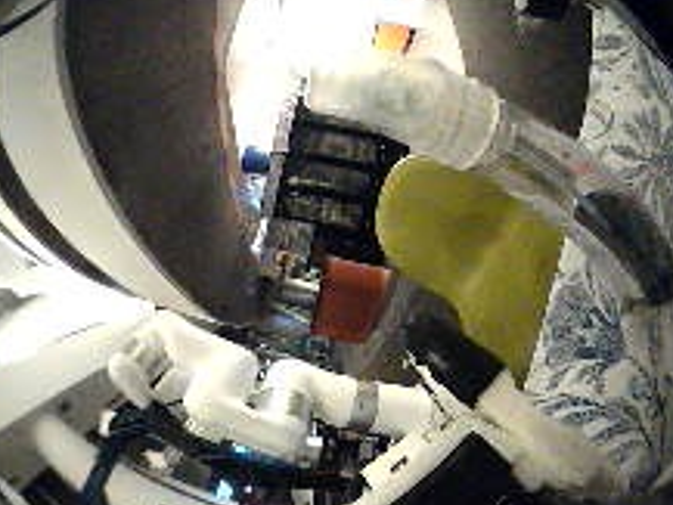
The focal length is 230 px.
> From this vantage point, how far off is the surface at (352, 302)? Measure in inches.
around 118.2 inches
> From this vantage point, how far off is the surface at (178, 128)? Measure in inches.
around 68.2 inches
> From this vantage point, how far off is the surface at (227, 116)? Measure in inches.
around 100.6 inches
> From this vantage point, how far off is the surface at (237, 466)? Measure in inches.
around 9.4 inches
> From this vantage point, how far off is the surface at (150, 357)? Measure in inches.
around 12.5 inches
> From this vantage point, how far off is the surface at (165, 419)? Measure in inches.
around 10.1 inches
